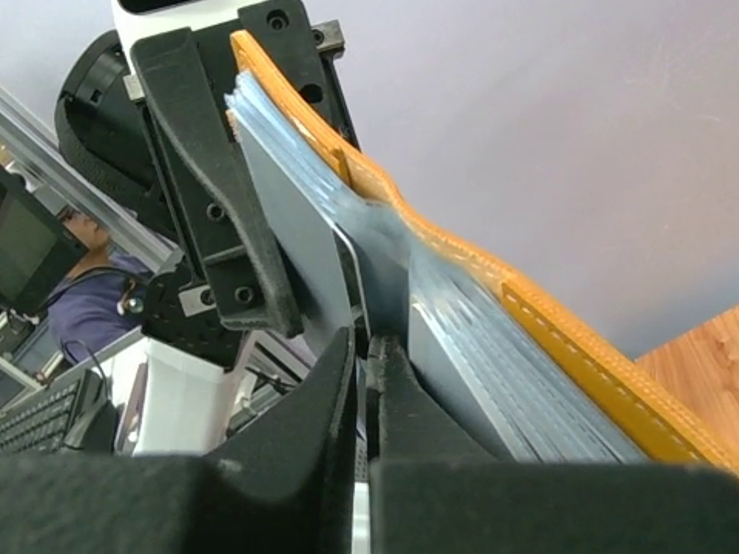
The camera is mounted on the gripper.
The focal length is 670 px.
What's the camera depth reading for the spot at (x=108, y=435)? Give it in centimetres. 58.3 centimetres.
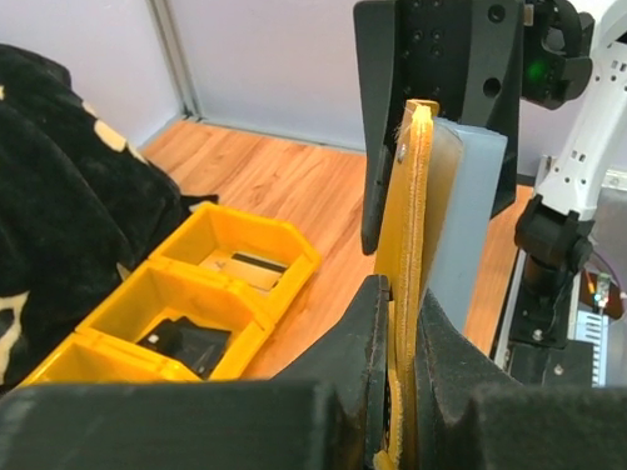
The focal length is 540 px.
What's the camera depth reading for the spot at (x=545, y=316)? Give it in centimetres. 65.3 centimetres.
